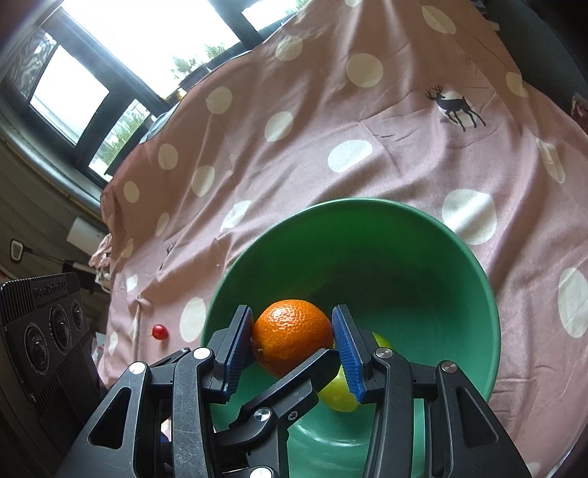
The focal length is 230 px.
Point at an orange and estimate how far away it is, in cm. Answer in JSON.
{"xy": [290, 329], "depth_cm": 10.1}
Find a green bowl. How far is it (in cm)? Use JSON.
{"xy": [409, 282], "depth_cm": 16.7}
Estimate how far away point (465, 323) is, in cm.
10.9
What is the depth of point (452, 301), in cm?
12.6
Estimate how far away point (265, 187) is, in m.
0.349
